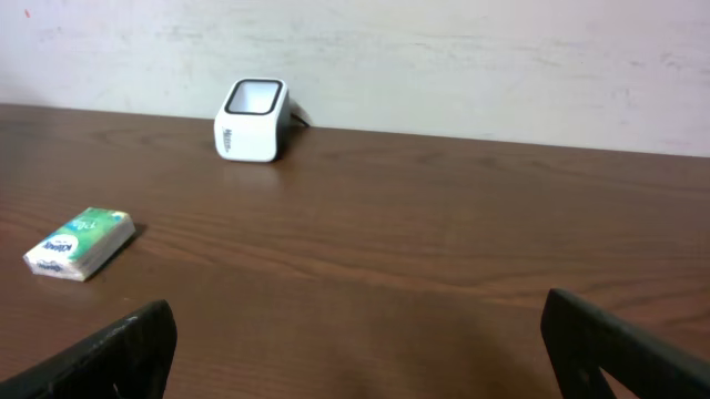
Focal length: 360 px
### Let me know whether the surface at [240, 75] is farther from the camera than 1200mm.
No

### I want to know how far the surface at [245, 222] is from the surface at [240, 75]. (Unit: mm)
That's roughly 309mm.

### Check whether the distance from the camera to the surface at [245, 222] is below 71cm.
Yes

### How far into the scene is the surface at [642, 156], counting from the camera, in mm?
533mm or so.

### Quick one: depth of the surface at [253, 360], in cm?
Maybe 25.5cm.

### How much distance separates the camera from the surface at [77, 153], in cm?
It's about 52.7cm away.

